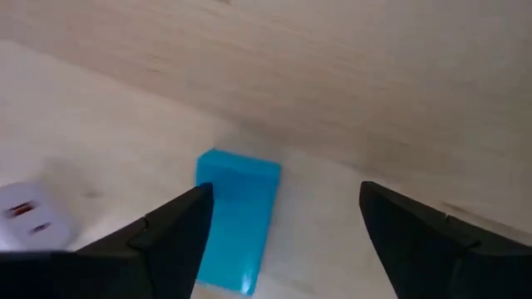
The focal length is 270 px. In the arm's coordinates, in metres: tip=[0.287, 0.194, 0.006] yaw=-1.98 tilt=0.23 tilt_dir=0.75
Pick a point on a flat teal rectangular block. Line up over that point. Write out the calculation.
Flat teal rectangular block: at (237, 220)
Where the gripper would land: (295, 181)
Gap right in the image ~ -0.023 m
Gap up in the image ~ -0.013 m
Image right, in the arm's axes = (cos(yaw), sin(yaw)) = (cos(-1.98), sin(-1.98)) = (-0.398, -0.917)
Image up, in the arm's axes = (-sin(yaw), cos(yaw)) = (0.917, -0.398)
Move = gap right * image right + gap up * image up = -0.023 * (-0.398, -0.917) + (-0.013) * (0.917, -0.398) = (-0.003, 0.026) m
Goal = tip + move = (0.287, 0.194) + (-0.003, 0.026) = (0.284, 0.220) m
Length of the move = sqrt((-0.003)**2 + 0.026**2) = 0.026 m
Lined up before moving (within 0.02 m)? 0.026 >= 0.02, so no
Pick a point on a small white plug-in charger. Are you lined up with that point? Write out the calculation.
Small white plug-in charger: at (24, 218)
Where the gripper would land: (295, 181)
Gap right in the image ~ -0.136 m
Gap up in the image ~ -0.024 m
Image right, in the arm's axes = (cos(yaw), sin(yaw)) = (cos(-1.98), sin(-1.98)) = (-0.398, -0.917)
Image up, in the arm's axes = (-sin(yaw), cos(yaw)) = (0.917, -0.398)
Move = gap right * image right + gap up * image up = -0.136 * (-0.398, -0.917) + (-0.024) * (0.917, -0.398) = (0.032, 0.134) m
Goal = tip + move = (0.287, 0.194) + (0.032, 0.134) = (0.319, 0.328) m
Length of the move = sqrt(0.032**2 + 0.134**2) = 0.138 m
Lined up (within 0.02 m)? 0.138 >= 0.02, so no
